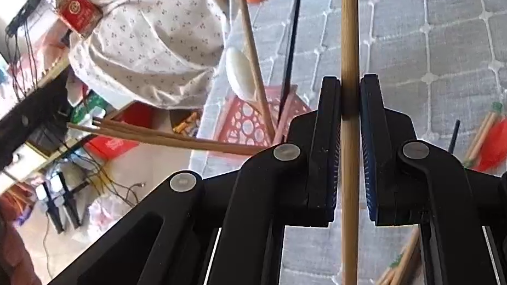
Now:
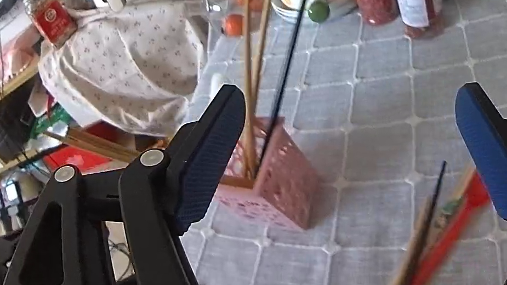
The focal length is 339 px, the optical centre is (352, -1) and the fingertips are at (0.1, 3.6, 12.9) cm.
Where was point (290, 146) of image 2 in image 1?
[304, 111]
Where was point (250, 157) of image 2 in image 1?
[267, 126]
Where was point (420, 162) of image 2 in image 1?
[435, 121]
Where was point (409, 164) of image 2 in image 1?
[424, 124]
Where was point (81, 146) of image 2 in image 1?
[105, 131]
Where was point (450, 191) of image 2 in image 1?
[463, 151]
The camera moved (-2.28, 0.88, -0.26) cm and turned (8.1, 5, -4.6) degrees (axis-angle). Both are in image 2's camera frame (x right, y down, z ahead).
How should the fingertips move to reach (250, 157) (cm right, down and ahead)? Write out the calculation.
Match in image 1: (267, 126)
Lens distortion: too large to triangulate
Depth ≈ 25.7 cm
Right of the camera ≈ -8.7 cm
Down from the camera ≈ 13.5 cm
From the fingertips = (right, down, depth) - fingertips = (-8.7, 13.5, 25.7) - (0.1, 3.6, 12.9) = (-8.8, 9.9, 12.8) cm
Would closing now pinch that exact spot? no
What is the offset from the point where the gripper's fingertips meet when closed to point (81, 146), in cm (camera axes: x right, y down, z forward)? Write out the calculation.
Match in image 1: (105, 131)
Lens distortion: too large to triangulate
Depth ≈ 17.5 cm
Right of the camera ≈ -20.4 cm
Down from the camera ≈ 11.0 cm
From the fingertips = (right, down, depth) - fingertips = (-20.4, 11.0, 17.5) - (0.1, 3.6, 12.9) = (-20.5, 7.4, 4.6) cm
Would closing now pinch that exact spot? no
